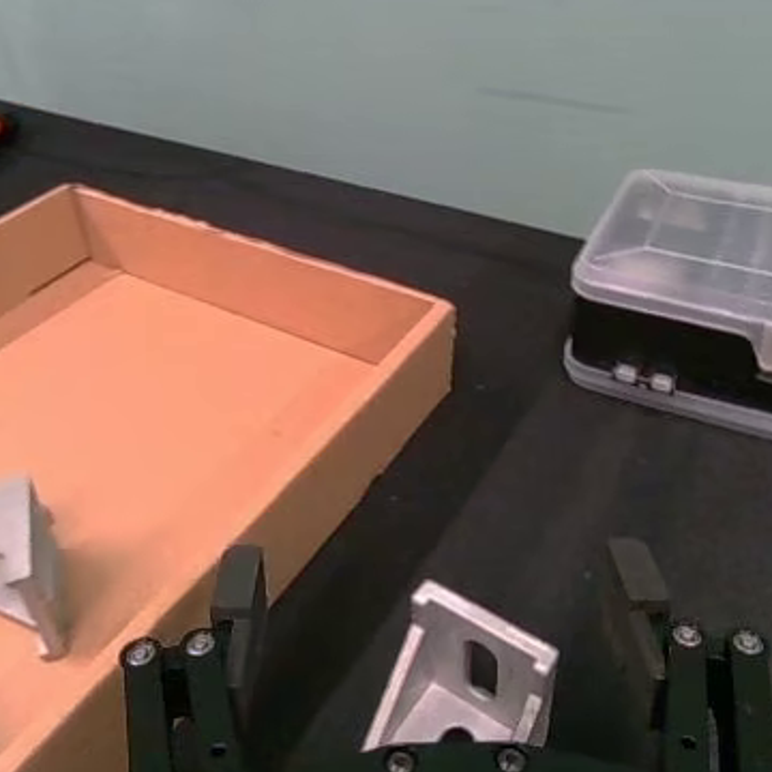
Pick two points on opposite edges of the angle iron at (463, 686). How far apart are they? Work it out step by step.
Actual size ≈ 3.6 cm
Edges: (396, 664), (548, 715)
Size in the image = √((548 - 396)² + (715 - 664)²) = 160 px
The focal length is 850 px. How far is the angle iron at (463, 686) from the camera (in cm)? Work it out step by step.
Depth = focal length × actual size / size in the image = 850 × 3.6 / 160 = 19.1 cm
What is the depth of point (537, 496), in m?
0.276
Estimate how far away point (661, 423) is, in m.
0.301
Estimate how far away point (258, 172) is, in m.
0.482
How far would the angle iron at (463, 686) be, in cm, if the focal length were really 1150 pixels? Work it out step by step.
Depth = focal length × actual size / size in the image = 1150 × 3.6 / 160 = 25.9 cm
